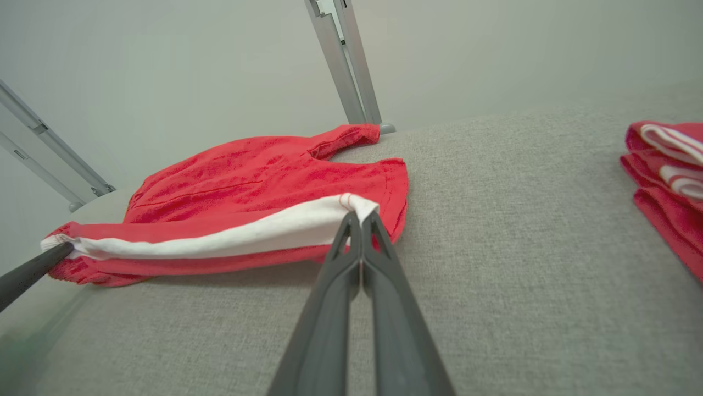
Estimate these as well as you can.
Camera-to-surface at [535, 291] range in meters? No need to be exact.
0.13 m

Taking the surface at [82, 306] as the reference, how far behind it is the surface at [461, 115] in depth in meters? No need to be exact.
0.33 m

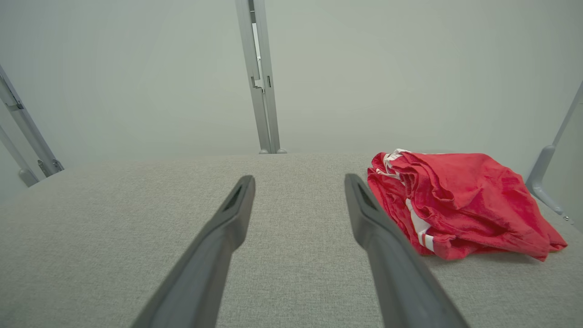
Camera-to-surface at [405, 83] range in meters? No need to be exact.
0.70 m

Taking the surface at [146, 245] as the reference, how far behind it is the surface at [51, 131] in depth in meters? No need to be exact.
0.61 m

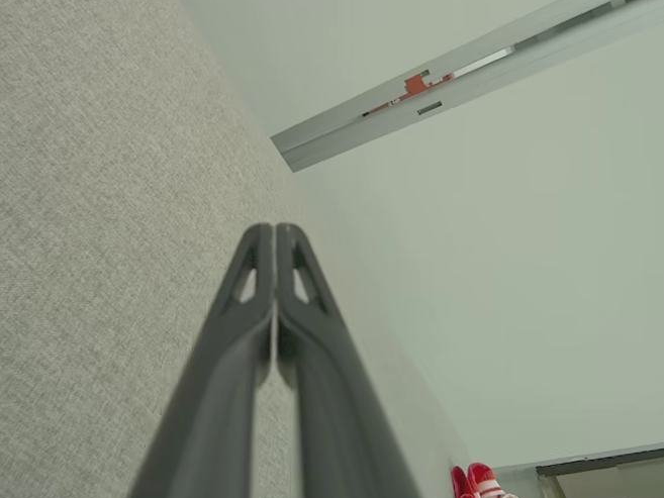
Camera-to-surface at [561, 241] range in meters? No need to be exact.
0.88 m

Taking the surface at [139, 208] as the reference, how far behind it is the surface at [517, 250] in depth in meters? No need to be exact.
0.66 m

